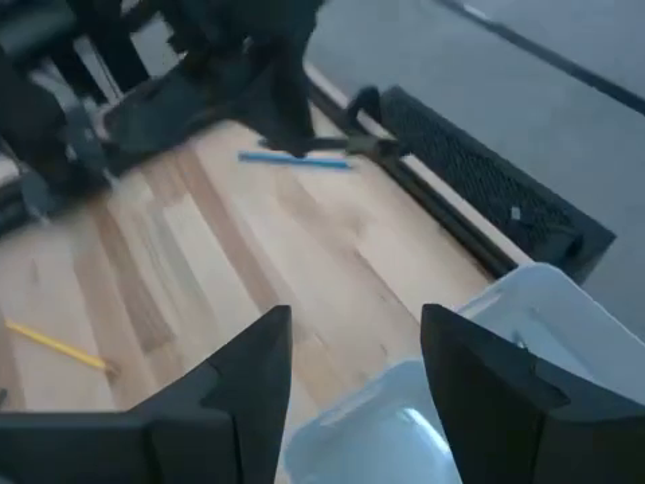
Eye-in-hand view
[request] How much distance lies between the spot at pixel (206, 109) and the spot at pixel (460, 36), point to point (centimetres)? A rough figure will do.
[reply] 223 centimetres
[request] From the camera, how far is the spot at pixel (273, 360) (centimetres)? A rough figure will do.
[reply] 8 centimetres
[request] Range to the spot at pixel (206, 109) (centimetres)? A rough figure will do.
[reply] 23 centimetres
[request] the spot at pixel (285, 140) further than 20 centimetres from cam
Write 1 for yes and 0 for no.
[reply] 1
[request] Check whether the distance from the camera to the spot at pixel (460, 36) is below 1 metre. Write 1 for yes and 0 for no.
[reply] 0
